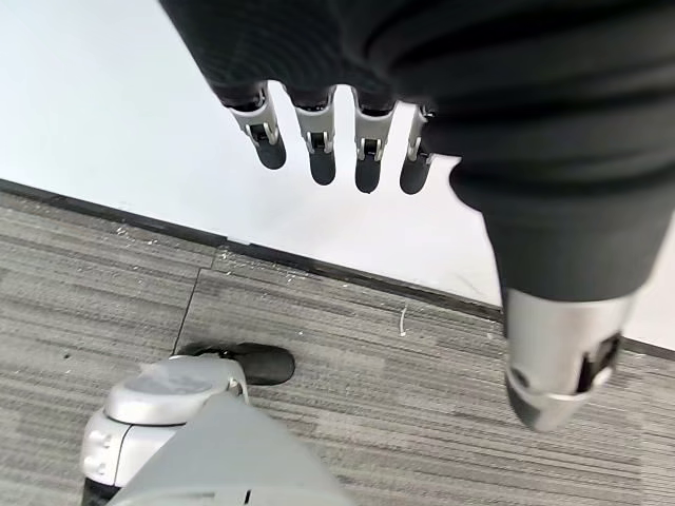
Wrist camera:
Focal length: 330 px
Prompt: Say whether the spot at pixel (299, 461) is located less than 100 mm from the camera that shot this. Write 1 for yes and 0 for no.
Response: 0

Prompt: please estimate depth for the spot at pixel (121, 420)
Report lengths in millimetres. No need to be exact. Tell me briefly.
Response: The camera is separated from the spot at pixel (121, 420) by 269 mm.

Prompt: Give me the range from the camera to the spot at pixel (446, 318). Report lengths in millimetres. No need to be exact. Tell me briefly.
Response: The camera is separated from the spot at pixel (446, 318) by 623 mm.

